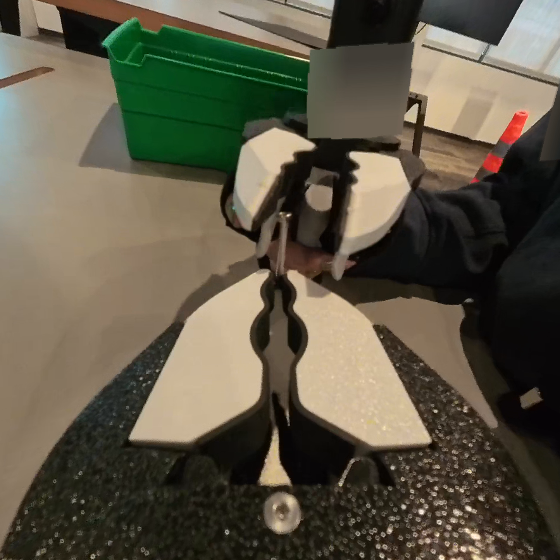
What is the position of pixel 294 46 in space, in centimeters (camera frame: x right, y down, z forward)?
(3.1, -50.6, 70.9)

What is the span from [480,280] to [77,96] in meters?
0.579

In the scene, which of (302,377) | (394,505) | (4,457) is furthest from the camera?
(4,457)

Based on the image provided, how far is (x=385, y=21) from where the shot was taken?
0.564ft

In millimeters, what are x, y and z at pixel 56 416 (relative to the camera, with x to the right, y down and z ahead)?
(-108, 67, 147)

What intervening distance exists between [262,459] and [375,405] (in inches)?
4.23

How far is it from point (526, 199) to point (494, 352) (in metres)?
0.149

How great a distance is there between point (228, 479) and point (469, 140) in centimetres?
487.6

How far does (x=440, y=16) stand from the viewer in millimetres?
2324

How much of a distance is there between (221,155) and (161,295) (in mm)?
219

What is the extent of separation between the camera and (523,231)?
288 mm

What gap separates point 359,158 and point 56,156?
1.071 feet

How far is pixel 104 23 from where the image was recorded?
643 mm

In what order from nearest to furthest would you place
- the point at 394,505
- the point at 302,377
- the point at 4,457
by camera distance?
the point at 394,505, the point at 302,377, the point at 4,457

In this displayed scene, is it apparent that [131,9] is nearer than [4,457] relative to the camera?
No

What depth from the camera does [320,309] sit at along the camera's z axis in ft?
0.336

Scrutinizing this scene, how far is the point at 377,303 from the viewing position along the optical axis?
0.874 ft

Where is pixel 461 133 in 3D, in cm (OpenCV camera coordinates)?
(219.2, -175.1, 387.6)

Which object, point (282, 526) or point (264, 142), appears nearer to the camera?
point (282, 526)

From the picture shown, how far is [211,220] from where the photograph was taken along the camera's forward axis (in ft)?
0.996

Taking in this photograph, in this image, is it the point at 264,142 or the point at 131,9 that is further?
the point at 131,9

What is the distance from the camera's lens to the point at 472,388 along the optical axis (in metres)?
0.217

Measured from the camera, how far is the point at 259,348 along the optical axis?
102 mm
